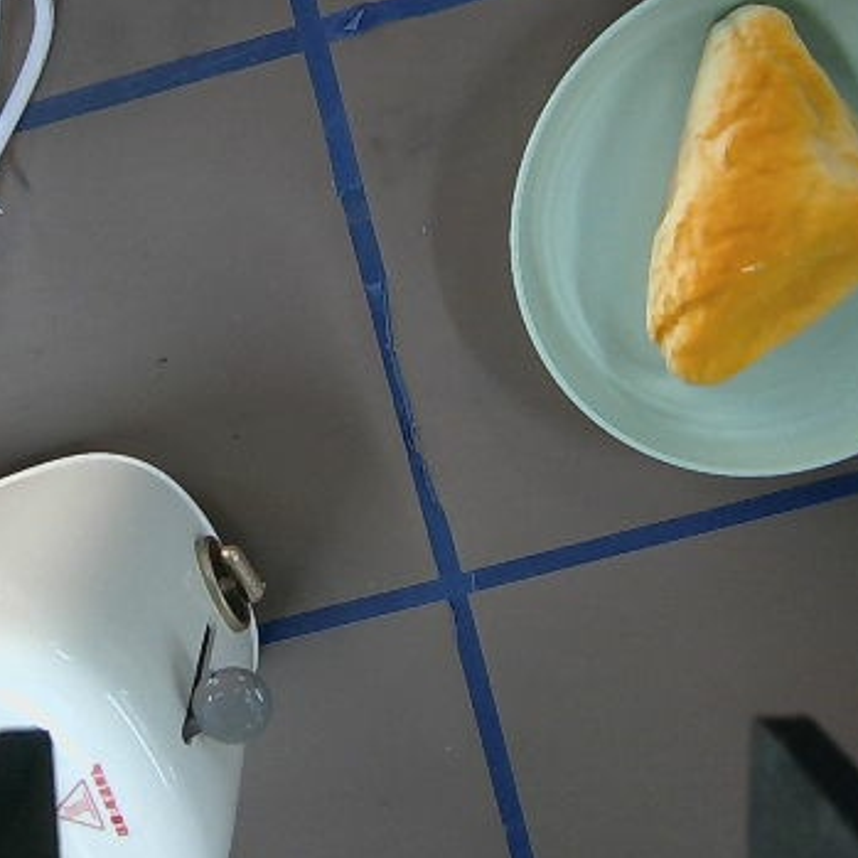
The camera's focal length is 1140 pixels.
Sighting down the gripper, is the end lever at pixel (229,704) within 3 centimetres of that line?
No.
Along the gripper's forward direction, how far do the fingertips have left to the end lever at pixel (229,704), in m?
0.184 metres.
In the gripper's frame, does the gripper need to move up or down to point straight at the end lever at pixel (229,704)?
Down.
